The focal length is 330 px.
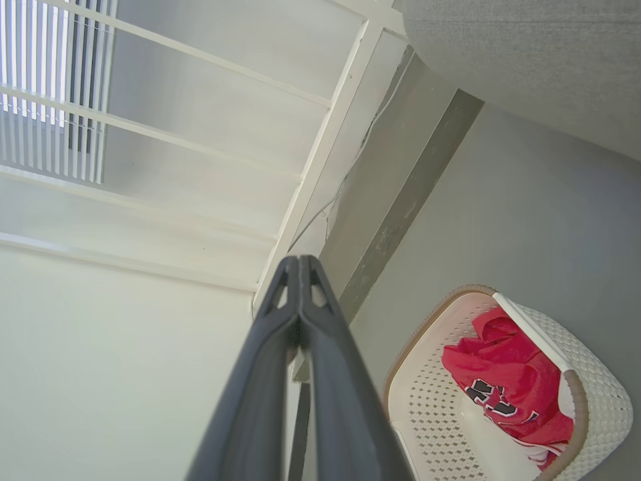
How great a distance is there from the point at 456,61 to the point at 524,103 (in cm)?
8.3

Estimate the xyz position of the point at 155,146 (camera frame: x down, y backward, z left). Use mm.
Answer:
(-291, -963, 511)

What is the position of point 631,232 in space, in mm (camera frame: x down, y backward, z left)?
(-10, -416, -375)

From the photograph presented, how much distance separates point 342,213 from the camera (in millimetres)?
1050

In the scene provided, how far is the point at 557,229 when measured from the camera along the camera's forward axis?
0.50m

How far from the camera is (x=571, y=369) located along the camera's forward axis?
315mm

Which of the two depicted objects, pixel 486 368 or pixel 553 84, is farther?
pixel 486 368

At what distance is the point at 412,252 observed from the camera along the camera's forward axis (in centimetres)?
79.4

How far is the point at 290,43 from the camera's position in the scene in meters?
0.91

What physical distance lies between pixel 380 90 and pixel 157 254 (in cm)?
84.1

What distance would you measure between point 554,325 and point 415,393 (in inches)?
9.28

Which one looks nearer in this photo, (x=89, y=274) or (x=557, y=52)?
(x=557, y=52)

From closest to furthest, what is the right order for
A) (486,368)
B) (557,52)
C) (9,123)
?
(557,52), (486,368), (9,123)

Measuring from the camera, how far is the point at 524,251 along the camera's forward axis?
1.769 feet

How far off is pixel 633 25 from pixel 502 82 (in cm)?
14.5

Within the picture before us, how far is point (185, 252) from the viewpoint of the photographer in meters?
1.01

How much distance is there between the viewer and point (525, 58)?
0.25 m

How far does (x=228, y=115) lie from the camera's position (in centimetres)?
97.7

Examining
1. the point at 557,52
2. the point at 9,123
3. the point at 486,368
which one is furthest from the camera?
the point at 9,123

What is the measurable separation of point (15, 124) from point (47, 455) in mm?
879

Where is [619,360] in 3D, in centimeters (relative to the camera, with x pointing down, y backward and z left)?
(13.7, -39.1, -34.1)

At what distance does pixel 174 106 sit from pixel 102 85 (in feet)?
0.70
